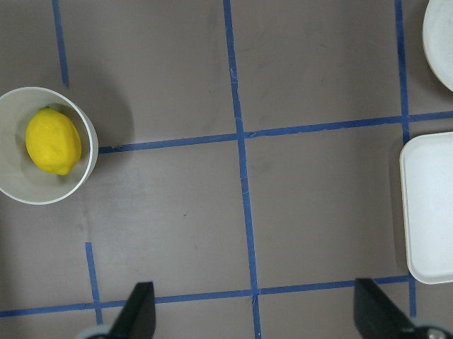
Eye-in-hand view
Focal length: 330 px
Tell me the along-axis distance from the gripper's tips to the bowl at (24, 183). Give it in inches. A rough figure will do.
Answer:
roughly 12 in
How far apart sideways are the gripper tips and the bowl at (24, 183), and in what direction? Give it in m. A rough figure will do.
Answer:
left by 0.30 m
